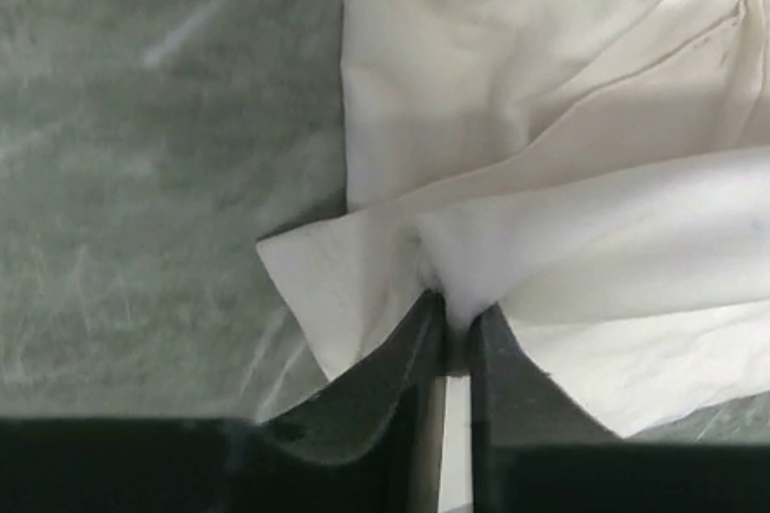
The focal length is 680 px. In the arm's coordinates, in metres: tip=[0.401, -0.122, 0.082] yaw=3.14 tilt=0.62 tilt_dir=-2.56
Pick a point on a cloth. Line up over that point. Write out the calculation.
Cloth: pixel (632, 25)
Spot straight below the gripper: (352, 184)
Offset right in the picture ≈ 0.092 m
Offset up in the picture ≈ 0.037 m
Picture right, in the arm's axes = (cos(yaw), sin(yaw)) = (cos(3.14), sin(3.14)) = (-1.000, 0.002)
Picture up, in the arm's axes = (-sin(yaw), cos(yaw)) = (-0.002, -1.000)
Move = offset right × picture right + offset up × picture up = 0.092 × (-1.000, 0.002) + 0.037 × (-0.002, -1.000) = (-0.092, -0.037) m
Goal = tip + move = (0.401, -0.122) + (-0.092, -0.037) = (0.309, -0.159) m
Distance to move = √((-0.092)² + (-0.037)²) = 0.099 m
Already lined up (within 0.02 m)? 0.099 ≥ 0.02, so no
